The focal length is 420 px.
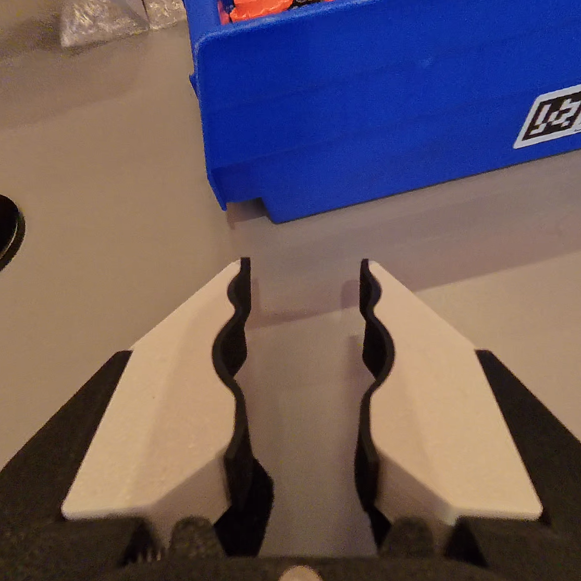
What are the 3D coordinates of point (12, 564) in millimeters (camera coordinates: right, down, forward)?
(-36, 36, 56)

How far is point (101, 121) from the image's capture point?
0.871 feet

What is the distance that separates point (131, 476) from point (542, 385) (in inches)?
6.03

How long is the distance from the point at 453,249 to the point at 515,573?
0.155 meters

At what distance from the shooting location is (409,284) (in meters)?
0.185

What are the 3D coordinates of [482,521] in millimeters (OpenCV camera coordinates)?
(28, 34, 59)

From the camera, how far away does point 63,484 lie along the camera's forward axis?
0.214ft

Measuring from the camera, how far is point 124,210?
0.755 feet

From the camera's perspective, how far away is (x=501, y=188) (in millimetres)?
200

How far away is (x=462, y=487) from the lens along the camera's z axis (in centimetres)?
6.3

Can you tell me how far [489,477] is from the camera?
0.212ft

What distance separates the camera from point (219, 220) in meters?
0.218

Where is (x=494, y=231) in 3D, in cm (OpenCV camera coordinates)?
(9.5, -2.7, 19.1)

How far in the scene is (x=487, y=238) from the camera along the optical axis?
0.622 ft
